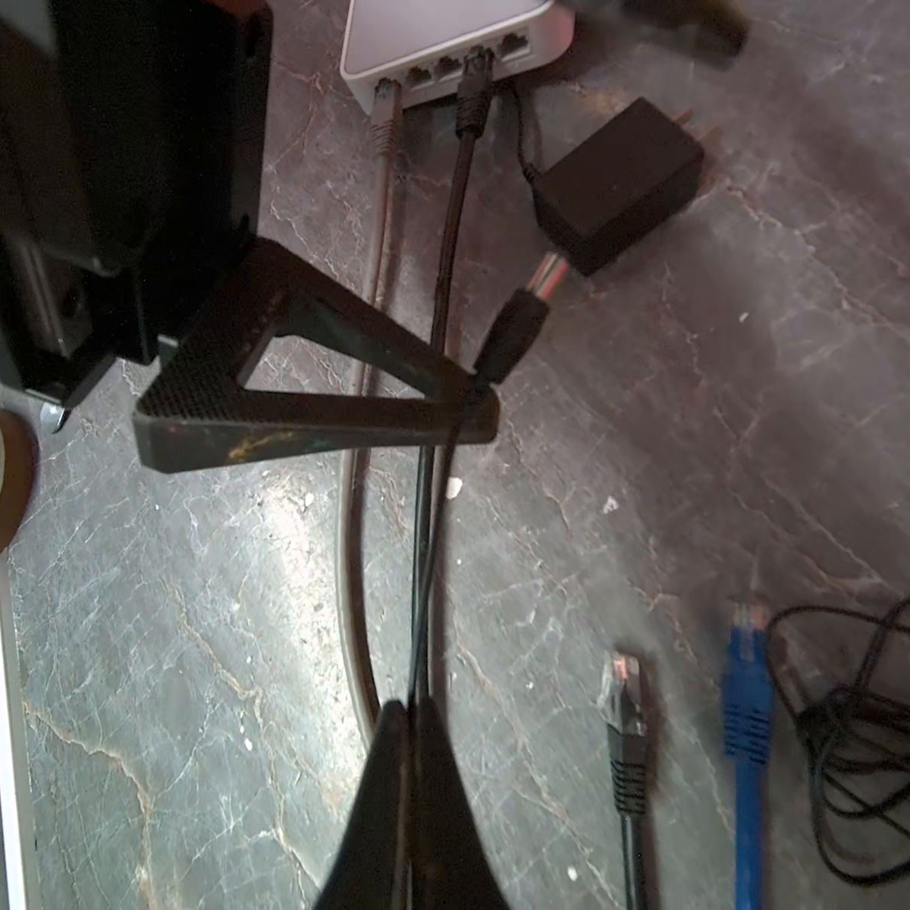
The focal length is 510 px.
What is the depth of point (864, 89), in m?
0.189
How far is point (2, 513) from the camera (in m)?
0.267
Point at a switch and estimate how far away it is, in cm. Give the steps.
Pixel: (453, 31)
Edges: (340, 58), (556, 58)
Span in the image = 556 − 340 = 216 px
Real span ≈ 9.9 cm
Depth = focal length × real span ÷ span in the image = 510 × 9.9 ÷ 216 = 23.4 cm
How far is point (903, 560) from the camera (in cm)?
15.7
